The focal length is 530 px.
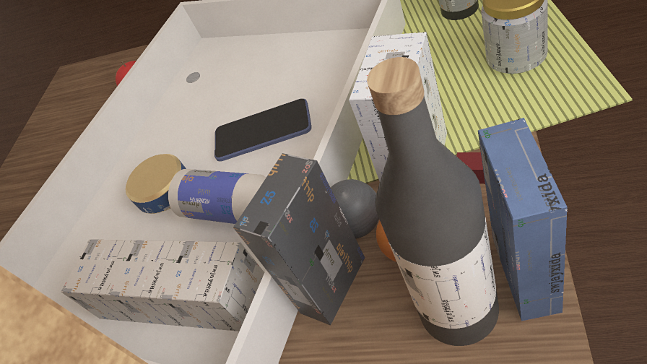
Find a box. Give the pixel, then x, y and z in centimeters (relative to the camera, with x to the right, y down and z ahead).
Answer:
(525, 217), at (14.0, 2.5, 37.1)

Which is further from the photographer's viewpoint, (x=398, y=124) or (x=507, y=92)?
(x=507, y=92)

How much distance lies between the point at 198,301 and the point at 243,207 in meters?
0.129

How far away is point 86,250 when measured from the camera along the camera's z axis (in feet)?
2.044

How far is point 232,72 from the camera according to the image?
35.01 inches

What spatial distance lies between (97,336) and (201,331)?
38.0 centimetres

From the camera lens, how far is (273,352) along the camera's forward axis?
1.741 ft

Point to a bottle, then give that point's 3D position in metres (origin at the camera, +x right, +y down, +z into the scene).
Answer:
(432,213), at (0.072, 0.021, 0.352)

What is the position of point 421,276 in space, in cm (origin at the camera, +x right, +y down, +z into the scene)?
(7.5, 7.2, 40.7)

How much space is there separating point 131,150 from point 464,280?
1.999ft

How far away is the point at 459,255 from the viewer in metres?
0.382

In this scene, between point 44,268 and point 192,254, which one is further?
point 44,268

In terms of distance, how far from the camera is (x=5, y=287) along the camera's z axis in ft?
0.617

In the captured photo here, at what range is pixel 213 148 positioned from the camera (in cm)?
78.1

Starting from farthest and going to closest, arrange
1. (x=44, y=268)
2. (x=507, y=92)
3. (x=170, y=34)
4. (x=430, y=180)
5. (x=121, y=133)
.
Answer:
1. (x=170, y=34)
2. (x=121, y=133)
3. (x=44, y=268)
4. (x=507, y=92)
5. (x=430, y=180)

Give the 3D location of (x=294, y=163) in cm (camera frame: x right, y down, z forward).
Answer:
(-2.5, -1.6, 47.2)

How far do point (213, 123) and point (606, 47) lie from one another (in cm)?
169.1

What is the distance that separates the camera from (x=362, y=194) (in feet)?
1.868

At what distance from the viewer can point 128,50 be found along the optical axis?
3.485ft
